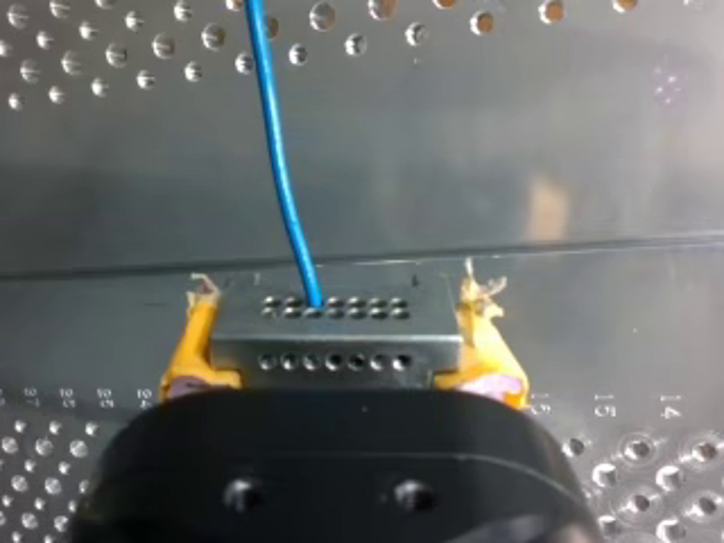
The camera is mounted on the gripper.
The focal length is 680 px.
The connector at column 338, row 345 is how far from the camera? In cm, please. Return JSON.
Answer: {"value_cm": 11.3}
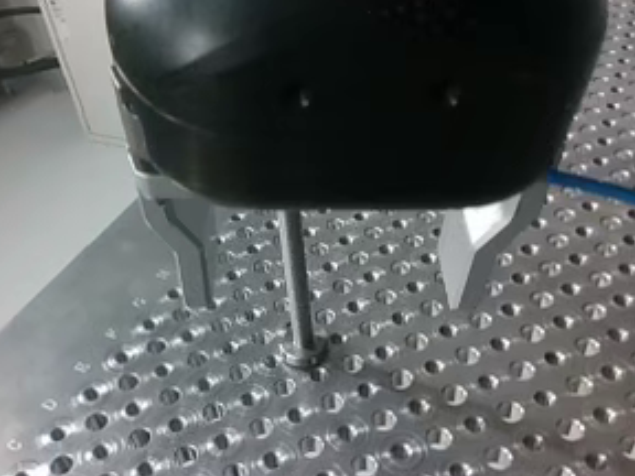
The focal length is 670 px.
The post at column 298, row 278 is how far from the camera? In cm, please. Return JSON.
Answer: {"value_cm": 24.2}
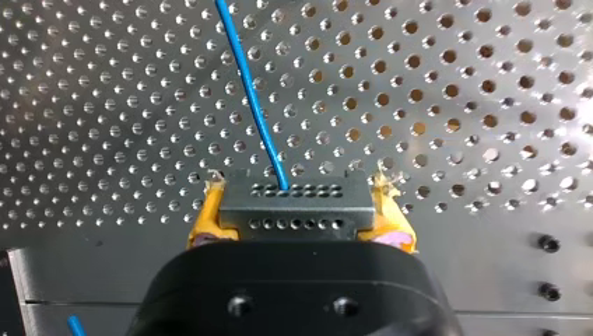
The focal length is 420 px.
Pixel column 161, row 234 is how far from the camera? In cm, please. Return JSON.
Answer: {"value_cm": 32.6}
